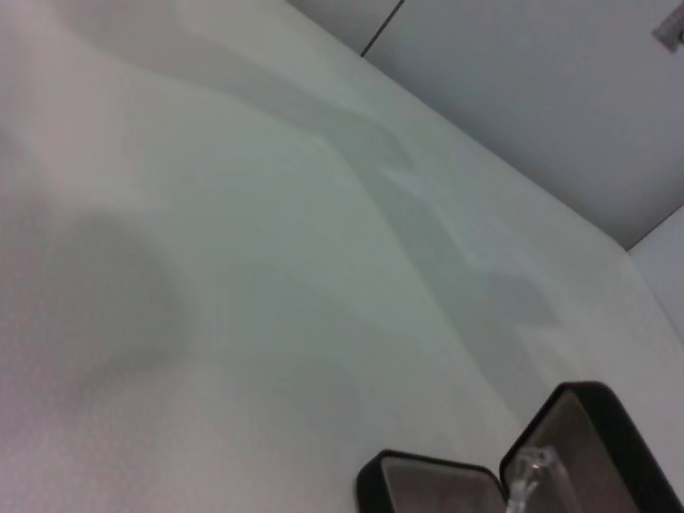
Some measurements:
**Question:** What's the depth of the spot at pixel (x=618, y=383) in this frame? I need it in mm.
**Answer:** Looks like 467 millimeters.

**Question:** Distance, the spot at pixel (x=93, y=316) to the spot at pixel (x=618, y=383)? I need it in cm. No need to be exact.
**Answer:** Looks like 38 centimeters.

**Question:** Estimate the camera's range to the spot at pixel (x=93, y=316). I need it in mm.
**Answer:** Maybe 221 millimeters.

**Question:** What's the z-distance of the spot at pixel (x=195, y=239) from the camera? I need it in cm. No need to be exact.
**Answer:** 28 centimeters.

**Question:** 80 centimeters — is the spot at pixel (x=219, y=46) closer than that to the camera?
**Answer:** Yes

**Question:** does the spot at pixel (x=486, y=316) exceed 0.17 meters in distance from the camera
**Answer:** Yes

